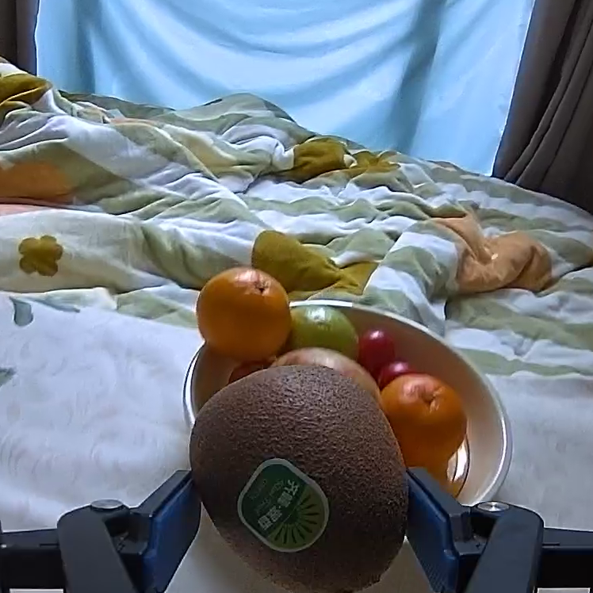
Query: Tell me if the small orange at (242, 307) would slide into a 11 centimetres opening without touching the sides.
Result: Yes.
Query: Identify whichever of the small orange at (242, 307) and the kiwi at (299, 475) lies farther from the camera.
Result: The small orange.
